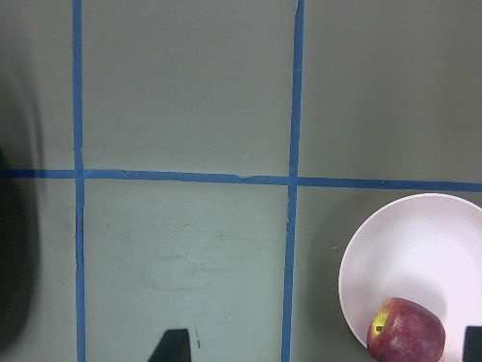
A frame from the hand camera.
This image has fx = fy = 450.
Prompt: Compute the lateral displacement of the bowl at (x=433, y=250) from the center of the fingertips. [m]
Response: My estimate is 0.139m right.

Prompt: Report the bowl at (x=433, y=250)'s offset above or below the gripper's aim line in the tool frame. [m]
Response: Move the gripper 0.057m down.

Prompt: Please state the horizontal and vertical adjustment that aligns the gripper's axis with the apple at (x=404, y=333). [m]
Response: Go 0.094m right and 0.123m down.

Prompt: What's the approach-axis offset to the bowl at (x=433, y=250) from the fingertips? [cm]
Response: About 35.3cm along the axis.

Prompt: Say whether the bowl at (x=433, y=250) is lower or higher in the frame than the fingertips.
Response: In the frame, the bowl at (x=433, y=250) appears higher than the fingertips.

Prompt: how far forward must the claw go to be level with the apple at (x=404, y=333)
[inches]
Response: That'd be 10.9in.

